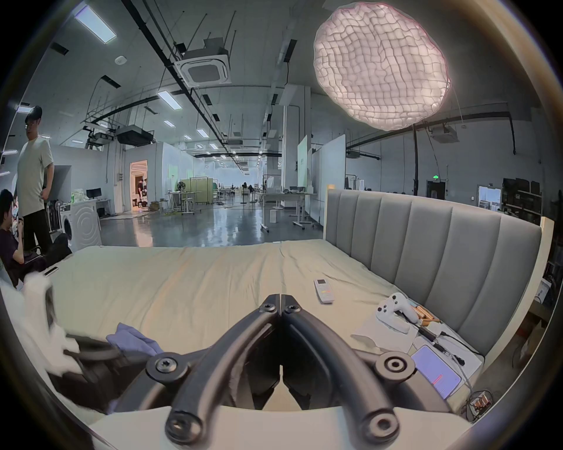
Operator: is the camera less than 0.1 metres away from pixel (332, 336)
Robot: Yes.
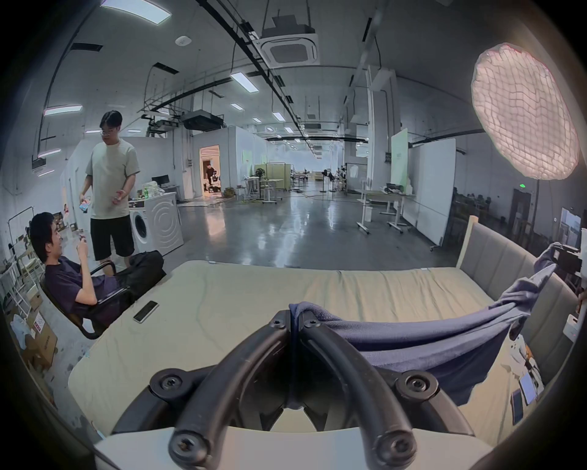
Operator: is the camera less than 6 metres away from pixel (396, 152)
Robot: Yes.
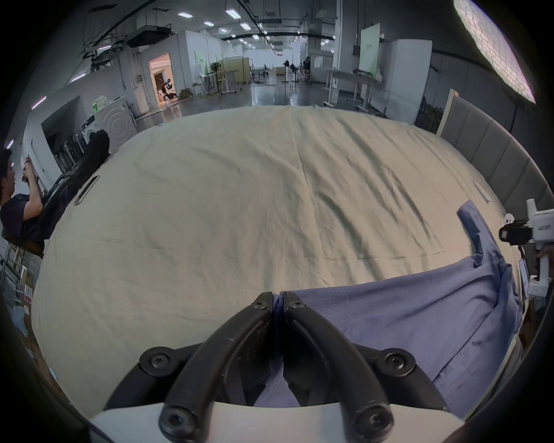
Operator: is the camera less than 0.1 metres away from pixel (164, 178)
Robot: No.
